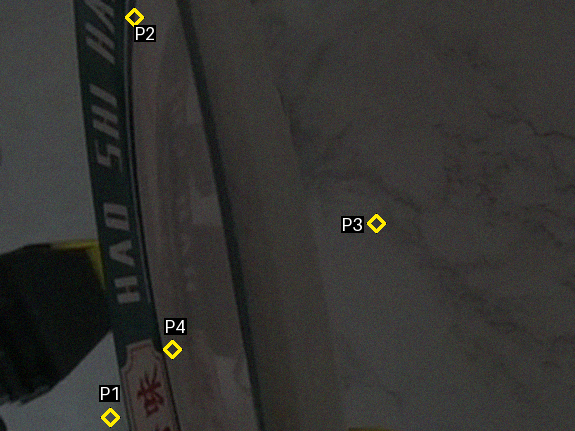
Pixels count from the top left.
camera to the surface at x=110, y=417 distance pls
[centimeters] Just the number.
82.0

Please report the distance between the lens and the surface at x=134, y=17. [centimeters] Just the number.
15.6

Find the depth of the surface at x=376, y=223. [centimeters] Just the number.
47.0

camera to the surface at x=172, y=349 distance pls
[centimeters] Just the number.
19.5

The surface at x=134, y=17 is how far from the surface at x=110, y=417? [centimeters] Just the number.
73.4

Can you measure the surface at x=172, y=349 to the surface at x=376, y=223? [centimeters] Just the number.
29.1

